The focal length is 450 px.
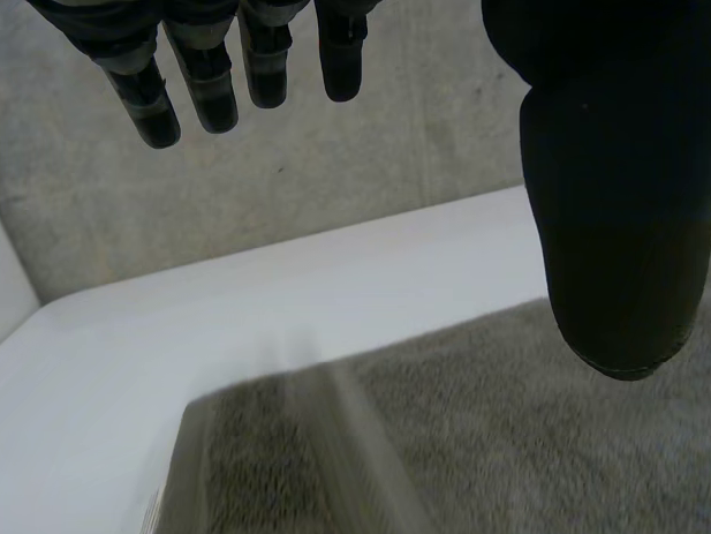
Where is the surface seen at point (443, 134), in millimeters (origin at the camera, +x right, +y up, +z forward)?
(130, 196, 671)

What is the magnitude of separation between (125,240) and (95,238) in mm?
37

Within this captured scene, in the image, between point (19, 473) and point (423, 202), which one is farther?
point (423, 202)

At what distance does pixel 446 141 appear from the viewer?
67.6cm

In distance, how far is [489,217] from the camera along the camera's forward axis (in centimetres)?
59.3

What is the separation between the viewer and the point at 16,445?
0.30 m

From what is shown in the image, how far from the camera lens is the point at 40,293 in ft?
2.00

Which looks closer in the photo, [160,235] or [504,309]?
[504,309]

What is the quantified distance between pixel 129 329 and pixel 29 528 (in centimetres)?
25.0

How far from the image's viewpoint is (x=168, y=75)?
1.876ft

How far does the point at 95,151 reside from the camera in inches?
22.82

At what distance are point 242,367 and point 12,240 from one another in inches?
17.56

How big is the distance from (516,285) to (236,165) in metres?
0.41

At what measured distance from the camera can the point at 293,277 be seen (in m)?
0.52

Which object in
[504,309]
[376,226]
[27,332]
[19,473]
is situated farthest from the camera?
[376,226]

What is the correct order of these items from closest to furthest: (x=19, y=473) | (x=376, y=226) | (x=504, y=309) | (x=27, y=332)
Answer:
(x=19, y=473) < (x=504, y=309) < (x=27, y=332) < (x=376, y=226)

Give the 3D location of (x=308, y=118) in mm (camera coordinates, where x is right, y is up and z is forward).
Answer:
(-65, 204, 623)

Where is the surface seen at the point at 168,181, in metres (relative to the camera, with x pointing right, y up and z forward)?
(-0.251, 0.115, 0.610)

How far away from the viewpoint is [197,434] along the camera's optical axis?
11.15 inches

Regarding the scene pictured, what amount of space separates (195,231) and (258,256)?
10.2 centimetres

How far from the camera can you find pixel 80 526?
225 millimetres

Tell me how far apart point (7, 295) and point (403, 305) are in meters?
0.48

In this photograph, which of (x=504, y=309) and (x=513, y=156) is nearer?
(x=504, y=309)
